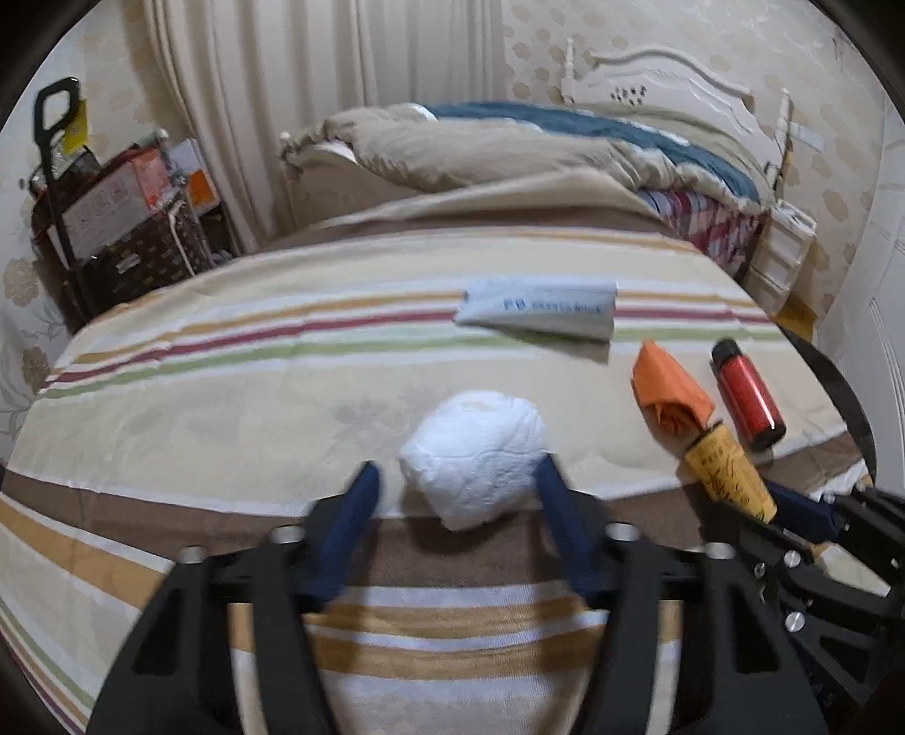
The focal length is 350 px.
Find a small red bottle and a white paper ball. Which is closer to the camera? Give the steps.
Small red bottle: pixel (727, 360), depth ≈ 15.2 cm
White paper ball: pixel (473, 458), depth ≈ 10.7 cm
Compare the depths: 10.7 < 15.2
Closer to the camera: white paper ball
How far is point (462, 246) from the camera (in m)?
0.260
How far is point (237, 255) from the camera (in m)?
1.444
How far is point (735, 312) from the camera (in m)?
0.204
